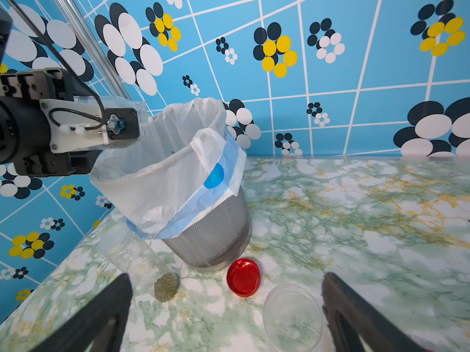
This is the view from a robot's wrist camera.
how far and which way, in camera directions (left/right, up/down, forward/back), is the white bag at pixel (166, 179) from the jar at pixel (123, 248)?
right: 3 inches, up: 4 inches, back: 2 inches
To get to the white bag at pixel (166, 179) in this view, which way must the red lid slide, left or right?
left
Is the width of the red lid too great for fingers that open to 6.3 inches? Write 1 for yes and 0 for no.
0
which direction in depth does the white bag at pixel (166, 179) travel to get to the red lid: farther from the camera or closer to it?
farther
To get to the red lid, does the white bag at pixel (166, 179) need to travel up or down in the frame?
down
